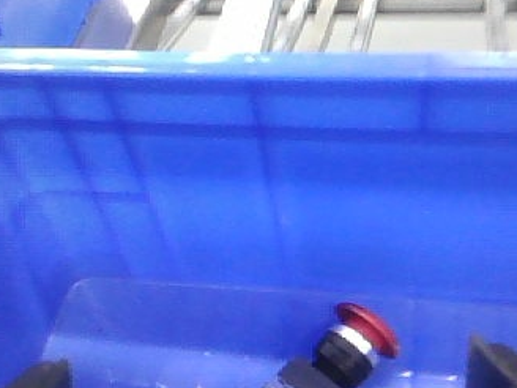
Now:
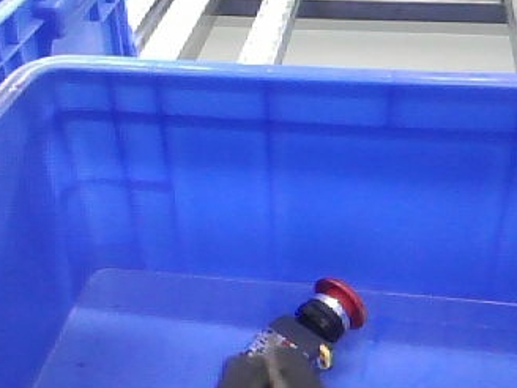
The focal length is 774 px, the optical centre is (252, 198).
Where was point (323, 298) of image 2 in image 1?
[344, 332]
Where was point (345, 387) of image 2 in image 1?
out of view
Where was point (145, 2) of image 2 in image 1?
out of view
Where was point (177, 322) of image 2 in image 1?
[172, 352]
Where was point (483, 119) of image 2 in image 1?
out of view
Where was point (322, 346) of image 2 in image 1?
out of view
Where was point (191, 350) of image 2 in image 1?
out of view
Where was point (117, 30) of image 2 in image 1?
out of view
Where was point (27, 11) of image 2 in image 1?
out of view
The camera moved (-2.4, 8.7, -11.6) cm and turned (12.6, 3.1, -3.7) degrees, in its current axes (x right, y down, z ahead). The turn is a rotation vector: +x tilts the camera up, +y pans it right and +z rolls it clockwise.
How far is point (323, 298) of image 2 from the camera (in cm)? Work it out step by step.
In image 1: (344, 332)
Lens distortion: small
With the camera's turn undone = (344, 332) rotated by (-12.6, -3.1, 3.7) degrees = (291, 521)
Parallax in y = 521 − 298 = 223 px
Pixels from centre = 521 − 198 = 323 px
Depth = (focal length × move down − pixels from centre × move ahead) / parallax = (774 × 8.7 − 323 × (-11.6)) / 223 = (6733.8 − (-3746.8)) / 223 = 10480.6 / 223 = 47.0 cm
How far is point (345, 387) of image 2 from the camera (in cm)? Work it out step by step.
In image 1: out of view, so can't triangulate
Depth by eye ≈ 45.6 cm
